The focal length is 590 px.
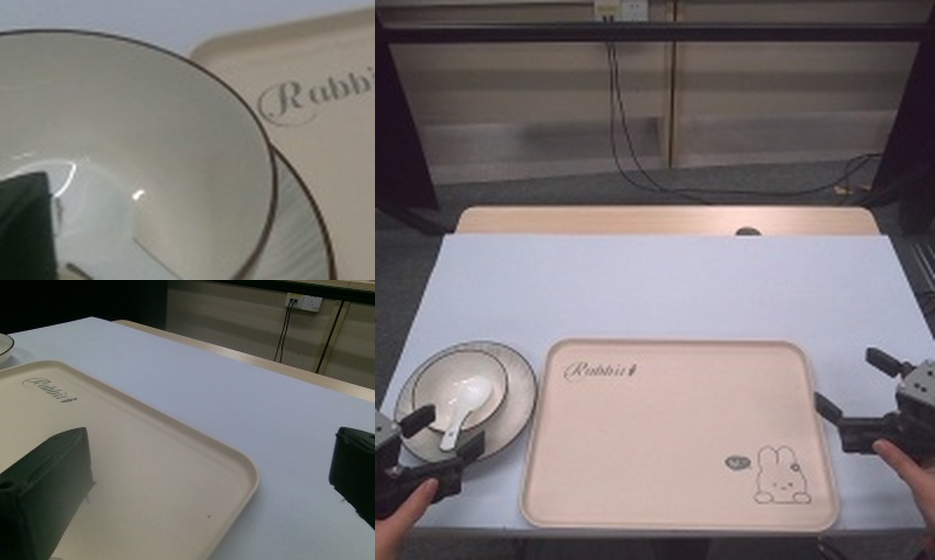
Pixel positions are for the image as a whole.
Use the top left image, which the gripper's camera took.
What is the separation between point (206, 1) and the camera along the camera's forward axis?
0.354m

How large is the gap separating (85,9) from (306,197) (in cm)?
19.4

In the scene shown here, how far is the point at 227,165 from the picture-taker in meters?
0.170

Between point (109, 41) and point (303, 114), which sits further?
point (303, 114)

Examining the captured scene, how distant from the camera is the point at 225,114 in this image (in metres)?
0.171

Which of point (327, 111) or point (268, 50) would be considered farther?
point (268, 50)

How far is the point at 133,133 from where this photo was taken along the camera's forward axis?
0.628 feet

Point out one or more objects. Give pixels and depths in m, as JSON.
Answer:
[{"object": "cream bowl", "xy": [176, 136], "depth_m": 0.184}]

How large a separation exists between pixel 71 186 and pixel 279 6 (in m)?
0.212

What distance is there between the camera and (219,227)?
0.562ft

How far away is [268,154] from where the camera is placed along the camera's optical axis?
15.1 centimetres

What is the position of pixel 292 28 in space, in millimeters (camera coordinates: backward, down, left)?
(-320, -61, -58)

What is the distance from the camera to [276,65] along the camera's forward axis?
0.995 ft

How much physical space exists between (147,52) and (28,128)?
4.6cm

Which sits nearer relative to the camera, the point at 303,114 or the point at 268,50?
the point at 303,114

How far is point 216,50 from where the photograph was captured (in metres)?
0.302

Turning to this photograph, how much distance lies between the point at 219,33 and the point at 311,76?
5.2 cm

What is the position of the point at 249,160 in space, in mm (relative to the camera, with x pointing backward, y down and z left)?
(-160, 6, -17)
